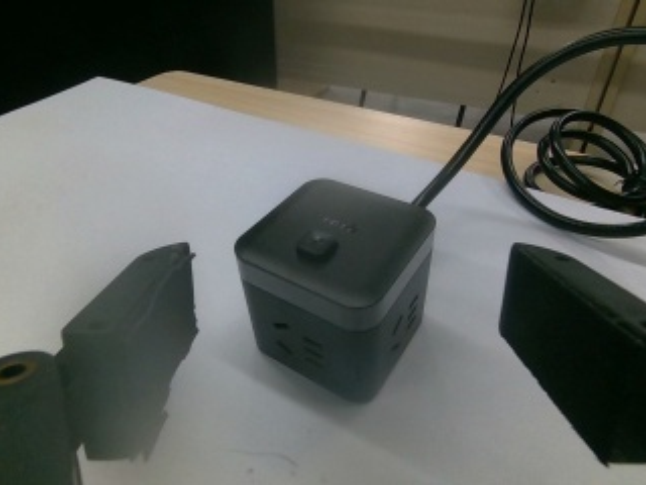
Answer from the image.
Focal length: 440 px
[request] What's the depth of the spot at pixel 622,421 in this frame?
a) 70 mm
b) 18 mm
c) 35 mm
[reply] a) 70 mm
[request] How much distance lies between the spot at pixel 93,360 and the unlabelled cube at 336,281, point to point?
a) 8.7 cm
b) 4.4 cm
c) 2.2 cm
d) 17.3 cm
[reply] a) 8.7 cm
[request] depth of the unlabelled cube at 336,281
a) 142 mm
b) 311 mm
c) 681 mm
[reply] a) 142 mm
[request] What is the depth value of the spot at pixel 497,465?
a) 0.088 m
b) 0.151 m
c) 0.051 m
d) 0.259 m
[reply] b) 0.151 m
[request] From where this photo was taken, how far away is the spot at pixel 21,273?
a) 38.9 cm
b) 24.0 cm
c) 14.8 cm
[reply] b) 24.0 cm
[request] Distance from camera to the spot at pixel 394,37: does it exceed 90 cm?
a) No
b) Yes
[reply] b) Yes
